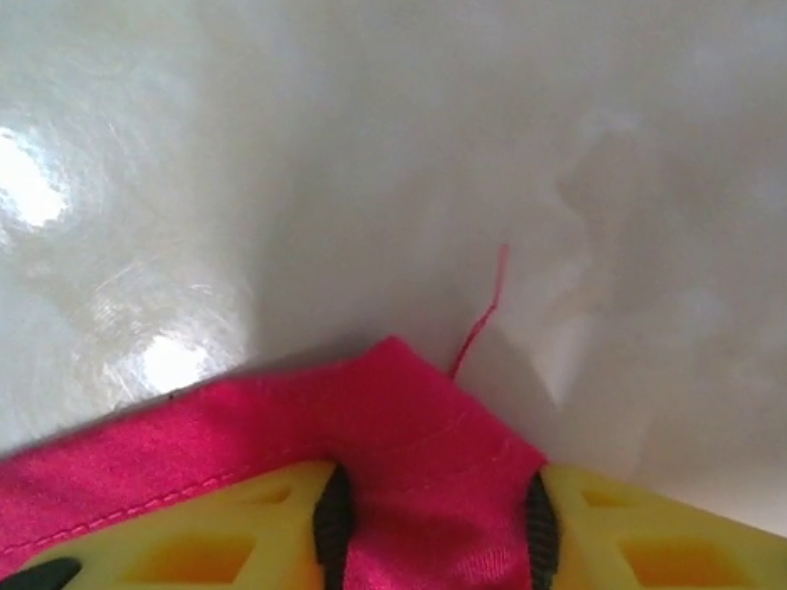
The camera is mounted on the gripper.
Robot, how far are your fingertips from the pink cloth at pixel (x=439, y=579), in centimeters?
roughly 1.3 centimetres
